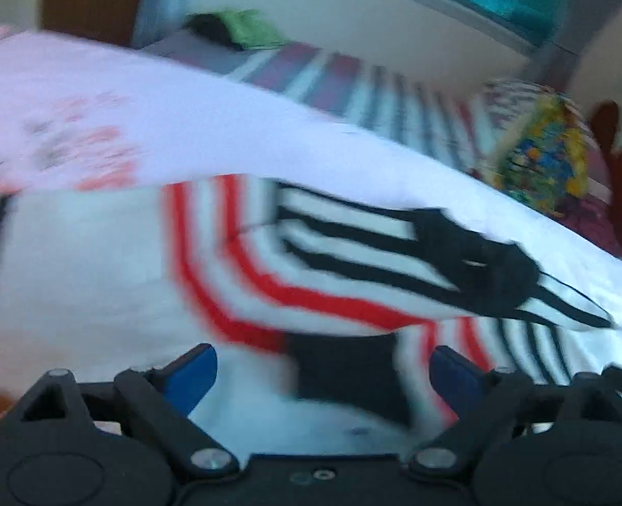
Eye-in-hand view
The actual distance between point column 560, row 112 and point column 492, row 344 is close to 126.4 cm.
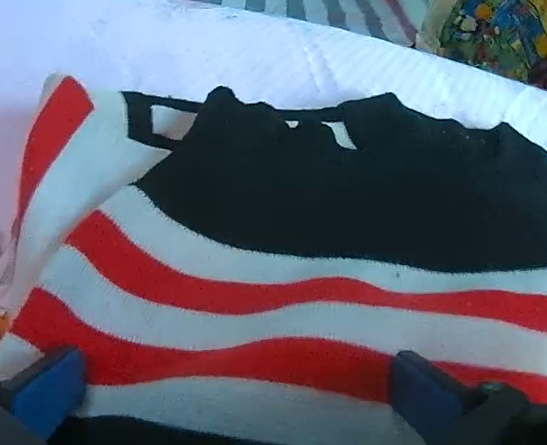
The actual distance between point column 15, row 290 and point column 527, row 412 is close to 15.7 cm.
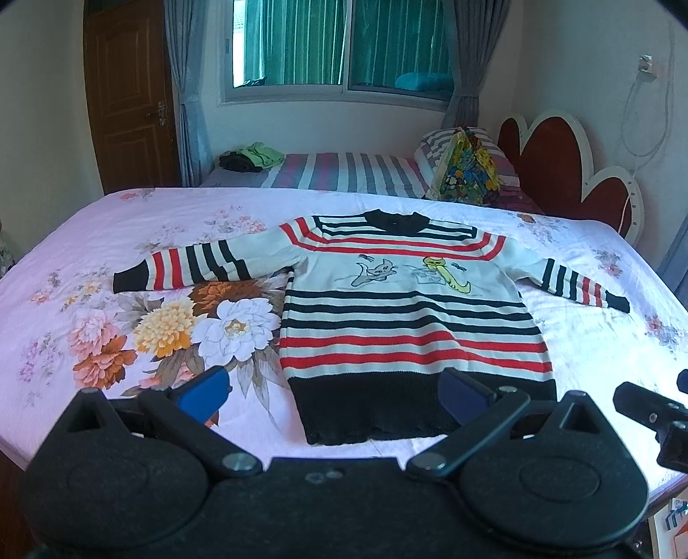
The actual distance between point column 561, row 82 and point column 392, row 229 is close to 167.6 cm.
